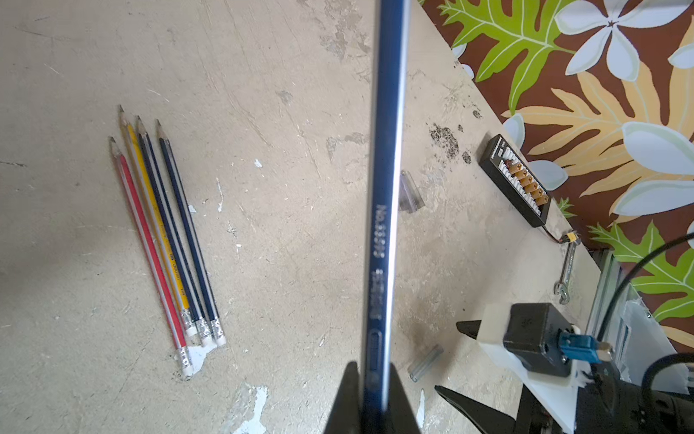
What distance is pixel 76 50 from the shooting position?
0.26 m

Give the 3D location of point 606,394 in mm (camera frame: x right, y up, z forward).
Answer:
(183, -117, 185)

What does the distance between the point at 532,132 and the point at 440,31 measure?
26.2 centimetres

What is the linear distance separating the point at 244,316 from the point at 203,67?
23.0 cm

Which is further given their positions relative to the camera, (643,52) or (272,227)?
(643,52)

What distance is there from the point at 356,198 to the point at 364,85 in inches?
6.12

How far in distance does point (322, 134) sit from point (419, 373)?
26.8 cm

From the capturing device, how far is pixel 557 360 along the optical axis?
17.5cm

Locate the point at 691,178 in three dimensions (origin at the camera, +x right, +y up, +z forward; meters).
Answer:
(0.529, 0.055, 0.397)

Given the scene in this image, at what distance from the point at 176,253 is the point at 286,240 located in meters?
0.09

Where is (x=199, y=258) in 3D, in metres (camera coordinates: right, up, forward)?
(-0.119, -0.032, 0.243)

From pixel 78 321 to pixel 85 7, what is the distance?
9.84 inches

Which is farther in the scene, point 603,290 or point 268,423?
point 603,290

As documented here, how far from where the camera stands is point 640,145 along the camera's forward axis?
0.42 metres

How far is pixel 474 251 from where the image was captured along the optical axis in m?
0.38

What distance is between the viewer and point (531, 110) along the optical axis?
0.51m

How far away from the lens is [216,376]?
0.23 meters

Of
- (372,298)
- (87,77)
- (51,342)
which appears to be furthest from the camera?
(87,77)

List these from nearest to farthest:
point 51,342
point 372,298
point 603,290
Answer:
point 372,298
point 51,342
point 603,290

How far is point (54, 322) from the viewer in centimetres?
20.4

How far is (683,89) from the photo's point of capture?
361 millimetres

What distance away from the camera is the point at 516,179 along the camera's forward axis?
43.6 centimetres

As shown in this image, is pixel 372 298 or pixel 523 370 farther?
pixel 523 370
